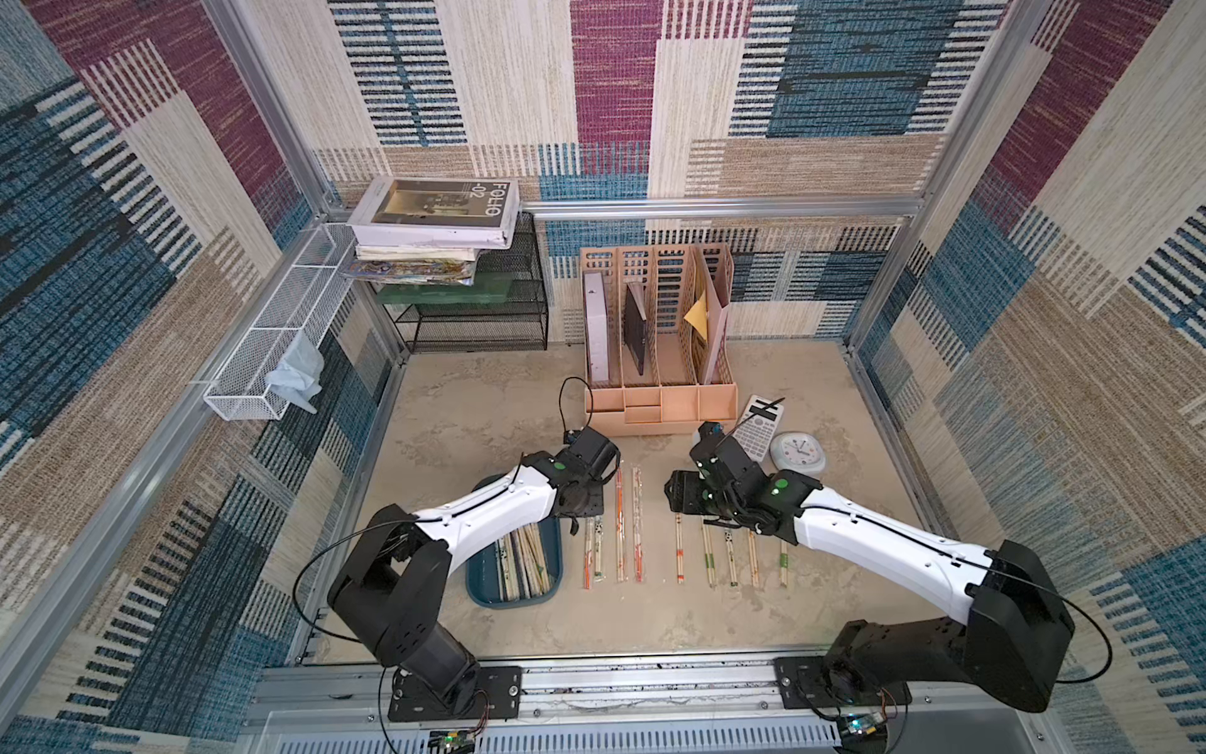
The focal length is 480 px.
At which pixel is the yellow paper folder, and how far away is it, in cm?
(696, 316), 91.5 cm
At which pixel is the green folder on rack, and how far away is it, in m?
(488, 288), 1.036 m
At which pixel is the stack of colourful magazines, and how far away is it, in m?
(380, 265), 0.840 m
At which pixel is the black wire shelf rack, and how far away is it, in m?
(521, 324), 1.222 m
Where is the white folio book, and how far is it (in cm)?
(467, 213), 84.7 cm
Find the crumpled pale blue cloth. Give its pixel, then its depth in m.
(298, 377), 0.676 m
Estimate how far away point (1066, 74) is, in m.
0.683
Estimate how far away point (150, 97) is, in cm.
59.7
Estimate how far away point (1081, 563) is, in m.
0.677
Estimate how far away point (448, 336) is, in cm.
124.4
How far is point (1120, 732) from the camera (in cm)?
64.1
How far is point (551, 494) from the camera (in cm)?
60.2
